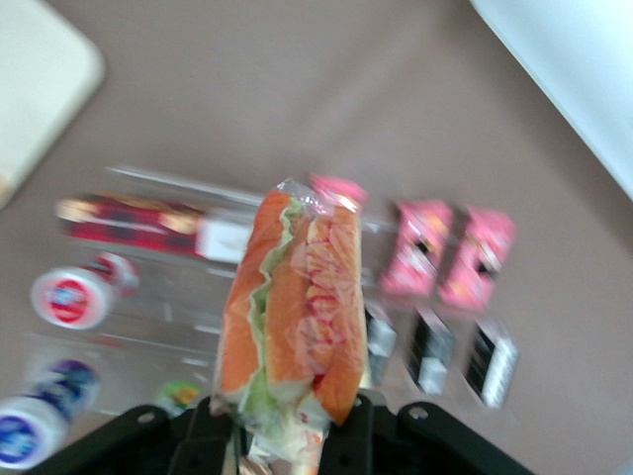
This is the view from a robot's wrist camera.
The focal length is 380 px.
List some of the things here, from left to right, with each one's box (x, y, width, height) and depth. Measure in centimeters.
- red plaid package: [56, 194, 194, 69], 40.1 cm
- pink snack packet: [310, 174, 57, 38], 45.3 cm
- pink snack packet: [380, 201, 73, 95], 46.0 cm
- pink snack packet: [438, 207, 77, 104], 46.8 cm

